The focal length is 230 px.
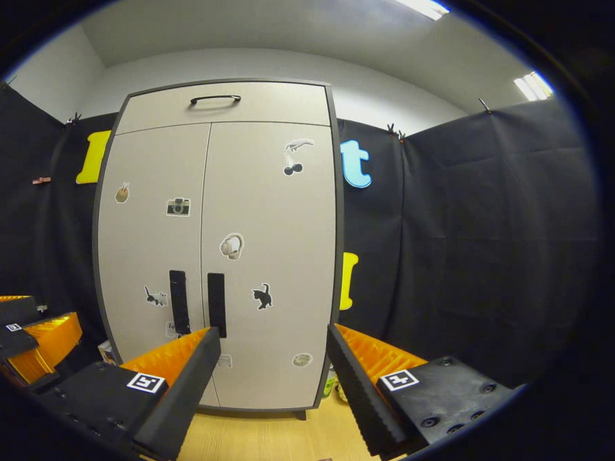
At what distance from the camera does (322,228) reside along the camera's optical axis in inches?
16.57

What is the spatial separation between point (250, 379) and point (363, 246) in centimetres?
84.5

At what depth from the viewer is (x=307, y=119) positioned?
1.438ft

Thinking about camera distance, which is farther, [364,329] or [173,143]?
[364,329]

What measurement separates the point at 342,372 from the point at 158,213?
1.382 feet

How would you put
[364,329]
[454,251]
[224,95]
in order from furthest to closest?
[364,329]
[454,251]
[224,95]

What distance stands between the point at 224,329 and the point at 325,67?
1715mm

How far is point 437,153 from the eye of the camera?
38.15 inches

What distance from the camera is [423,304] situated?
37.48 inches

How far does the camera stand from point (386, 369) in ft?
0.278

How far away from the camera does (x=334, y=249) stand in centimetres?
42.4

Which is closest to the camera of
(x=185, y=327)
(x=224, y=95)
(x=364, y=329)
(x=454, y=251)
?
(x=185, y=327)

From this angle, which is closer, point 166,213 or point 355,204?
point 166,213

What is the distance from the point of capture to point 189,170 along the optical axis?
374 millimetres

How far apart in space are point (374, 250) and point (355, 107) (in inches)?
38.31

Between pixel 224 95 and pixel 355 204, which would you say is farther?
pixel 355 204

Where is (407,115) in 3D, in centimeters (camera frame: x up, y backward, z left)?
(92.3, -128.0, -76.4)

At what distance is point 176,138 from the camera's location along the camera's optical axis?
37.0cm

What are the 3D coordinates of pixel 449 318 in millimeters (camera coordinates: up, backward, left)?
(-453, -798, -683)

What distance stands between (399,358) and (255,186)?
0.383 metres

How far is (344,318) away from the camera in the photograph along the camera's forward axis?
3.372ft

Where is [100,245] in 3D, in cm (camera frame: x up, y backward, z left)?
(-3.7, -31.3, 43.5)

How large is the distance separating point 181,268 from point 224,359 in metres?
0.243
